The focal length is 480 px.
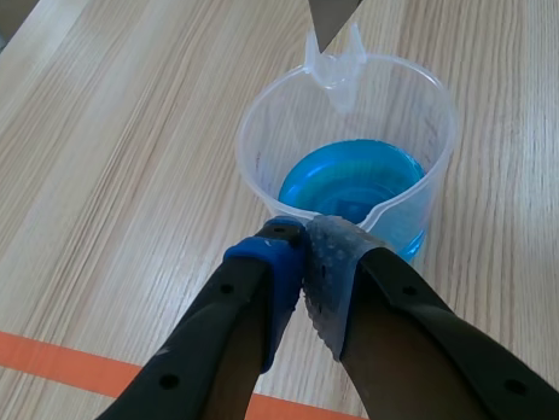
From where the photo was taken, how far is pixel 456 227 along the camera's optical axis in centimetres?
26.6

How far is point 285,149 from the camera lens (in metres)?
0.252

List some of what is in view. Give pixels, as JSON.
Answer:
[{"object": "beaker", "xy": [351, 163]}]

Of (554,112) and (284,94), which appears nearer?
(284,94)

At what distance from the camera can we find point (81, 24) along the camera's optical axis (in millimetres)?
490

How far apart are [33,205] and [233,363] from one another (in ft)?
1.090

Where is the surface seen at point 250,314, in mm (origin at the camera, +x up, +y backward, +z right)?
(-18, -82, -5)

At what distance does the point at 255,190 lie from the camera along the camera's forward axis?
0.614ft

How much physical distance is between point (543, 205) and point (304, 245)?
204mm

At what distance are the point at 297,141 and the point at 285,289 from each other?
0.541 feet

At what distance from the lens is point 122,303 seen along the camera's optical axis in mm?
284

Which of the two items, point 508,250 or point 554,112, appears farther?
point 554,112

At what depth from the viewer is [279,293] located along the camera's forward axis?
9.9cm

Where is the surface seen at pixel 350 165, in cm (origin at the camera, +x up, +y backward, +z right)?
(2.5, -28.0, 4.1)

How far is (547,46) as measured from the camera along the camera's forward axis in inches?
12.96

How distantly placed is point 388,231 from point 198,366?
0.144m

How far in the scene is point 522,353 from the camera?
8.69 inches

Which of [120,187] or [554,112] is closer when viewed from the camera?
[554,112]
